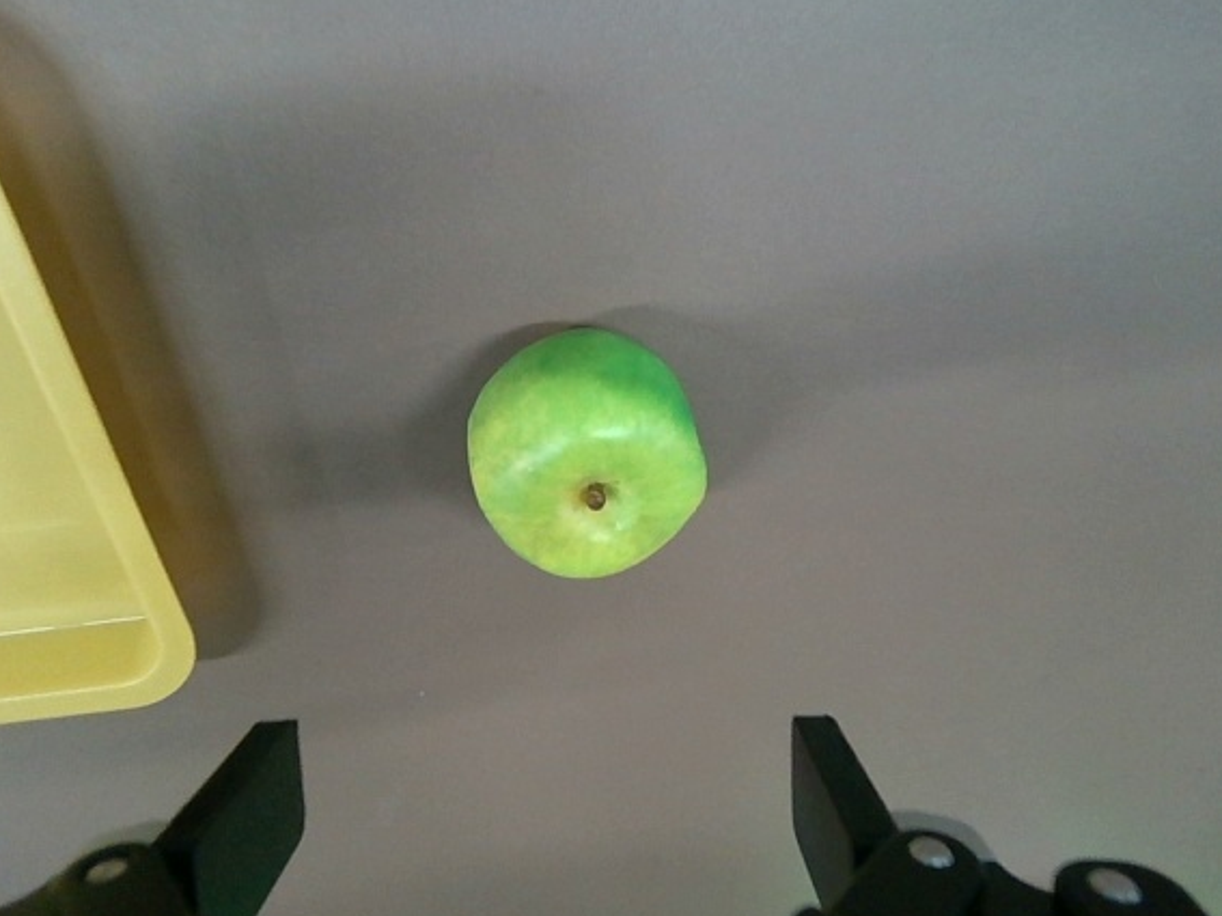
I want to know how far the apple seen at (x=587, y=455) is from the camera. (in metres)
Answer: 0.253 m.
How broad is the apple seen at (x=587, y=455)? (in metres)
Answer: 0.076 m.
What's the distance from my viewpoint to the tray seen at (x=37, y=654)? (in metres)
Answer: 0.348 m.
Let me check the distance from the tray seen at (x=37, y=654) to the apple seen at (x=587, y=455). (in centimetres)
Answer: 26.7 cm.
